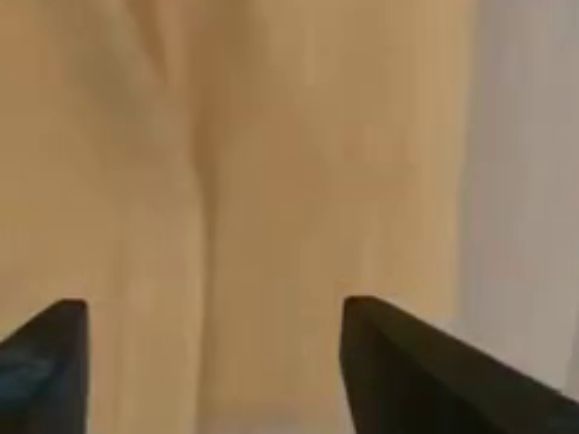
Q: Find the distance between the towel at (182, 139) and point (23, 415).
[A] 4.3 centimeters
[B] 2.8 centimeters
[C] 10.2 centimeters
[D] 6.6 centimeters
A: C
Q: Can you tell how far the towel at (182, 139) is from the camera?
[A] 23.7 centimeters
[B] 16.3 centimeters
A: B
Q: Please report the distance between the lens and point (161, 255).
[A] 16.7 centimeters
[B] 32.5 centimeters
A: A
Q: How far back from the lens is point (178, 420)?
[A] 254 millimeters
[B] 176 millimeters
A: B
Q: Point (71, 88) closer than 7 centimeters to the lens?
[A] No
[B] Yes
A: A
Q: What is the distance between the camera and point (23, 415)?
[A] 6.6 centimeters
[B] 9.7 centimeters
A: A
